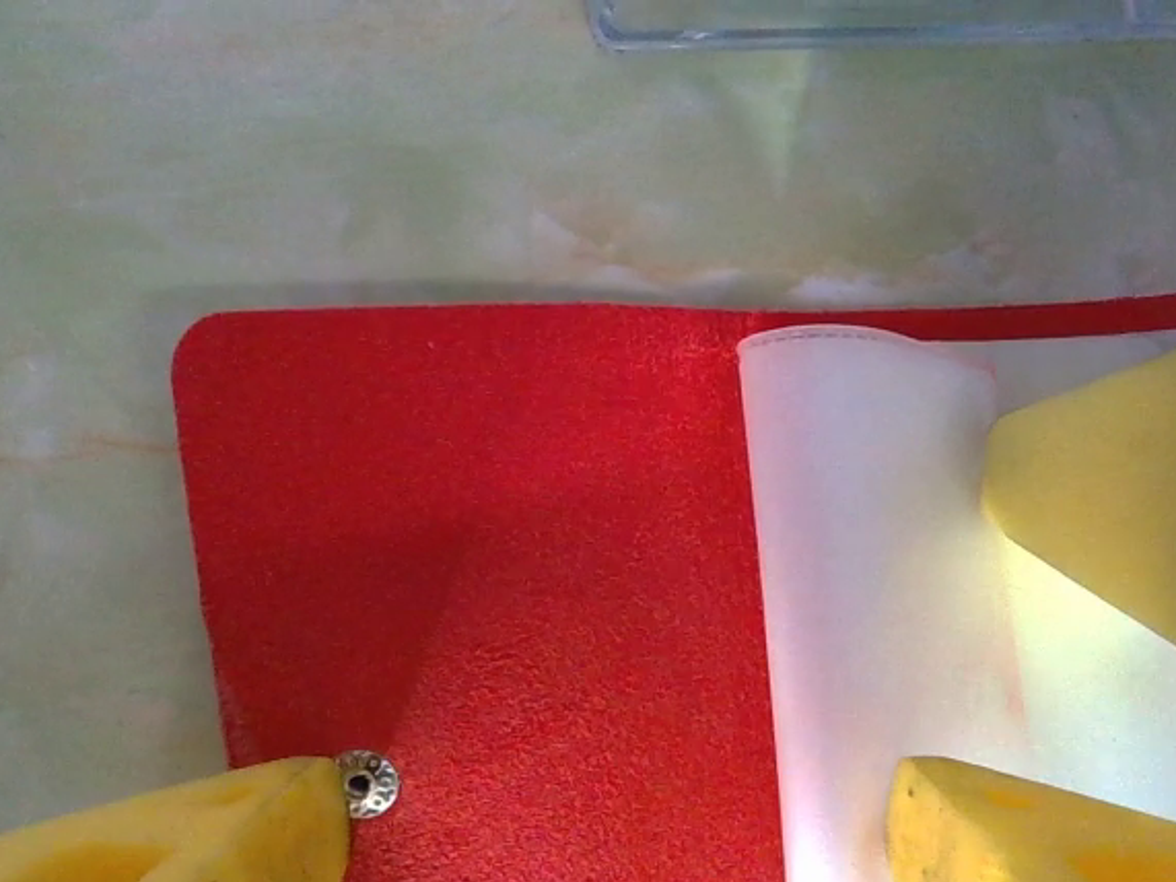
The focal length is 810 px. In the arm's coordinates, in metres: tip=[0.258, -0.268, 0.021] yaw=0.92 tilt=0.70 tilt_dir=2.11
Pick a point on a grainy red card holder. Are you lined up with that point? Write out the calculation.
Grainy red card holder: pixel (480, 536)
Spot straight below the gripper: (596, 739)
Offset right in the image: about -0.015 m
Offset up in the image: about 0.025 m
Image right, in the arm's axes = (cos(yaw), sin(yaw)) = (cos(0.92), sin(0.92)) = (0.606, 0.796)
Image up, in the arm's axes = (-sin(yaw), cos(yaw)) = (-0.796, 0.606)
Move = offset right * image right + offset up * image up = -0.015 * (0.606, 0.796) + 0.025 * (-0.796, 0.606) = (-0.029, 0.003) m
Goal = tip + move = (0.258, -0.268) + (-0.029, 0.003) = (0.229, -0.265) m
Length of the move = sqrt((-0.029)^2 + 0.003^2) = 0.029 m
Lined up (within 0.02 m)? 0.029 >= 0.02, so no
